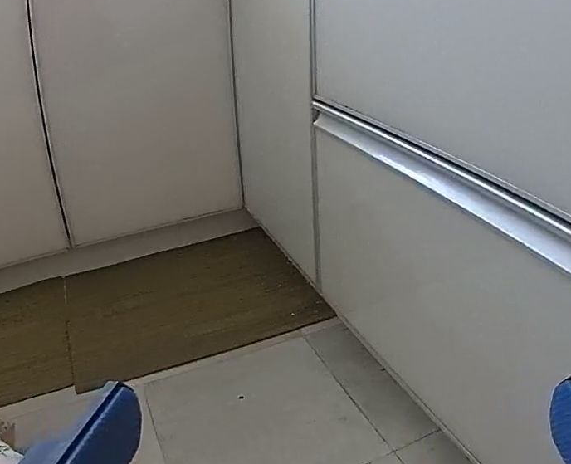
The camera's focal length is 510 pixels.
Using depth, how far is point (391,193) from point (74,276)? 31.7 inches
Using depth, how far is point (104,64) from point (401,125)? 25.5 inches
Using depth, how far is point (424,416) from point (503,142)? 18.2 inches
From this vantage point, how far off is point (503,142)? 15.1 inches
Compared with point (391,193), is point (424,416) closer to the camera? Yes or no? no
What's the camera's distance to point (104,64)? 35.7 inches
